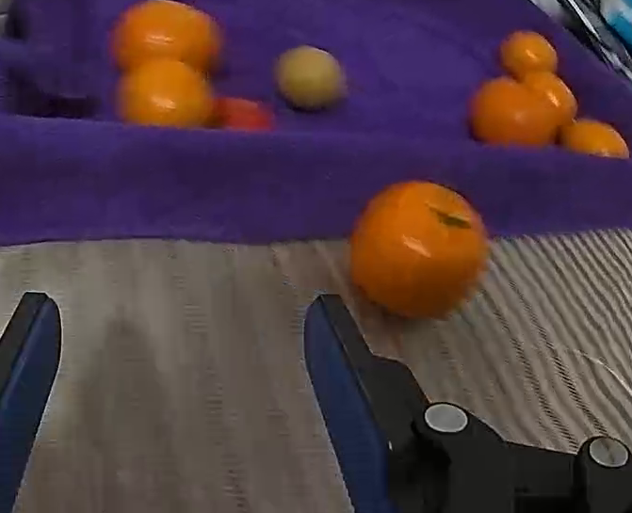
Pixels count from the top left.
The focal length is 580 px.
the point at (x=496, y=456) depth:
8 cm.
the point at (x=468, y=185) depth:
21 cm.
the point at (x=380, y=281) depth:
17 cm.
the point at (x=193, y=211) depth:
18 cm.
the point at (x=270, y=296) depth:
18 cm.
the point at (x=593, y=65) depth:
32 cm.
